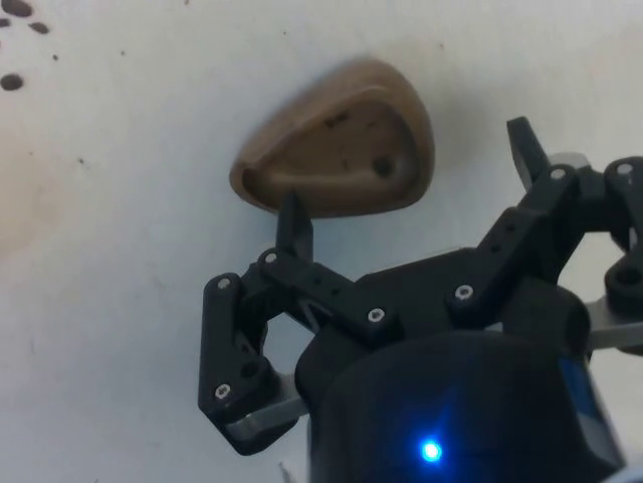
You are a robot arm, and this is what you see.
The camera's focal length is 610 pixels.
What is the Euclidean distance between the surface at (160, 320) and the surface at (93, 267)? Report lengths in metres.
0.055m
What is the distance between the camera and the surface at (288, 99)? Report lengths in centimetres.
27.9cm
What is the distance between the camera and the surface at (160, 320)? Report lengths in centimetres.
37.5cm
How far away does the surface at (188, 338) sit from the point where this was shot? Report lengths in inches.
15.3in
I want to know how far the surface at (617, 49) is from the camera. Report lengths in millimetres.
271mm
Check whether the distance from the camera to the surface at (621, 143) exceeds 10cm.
Yes
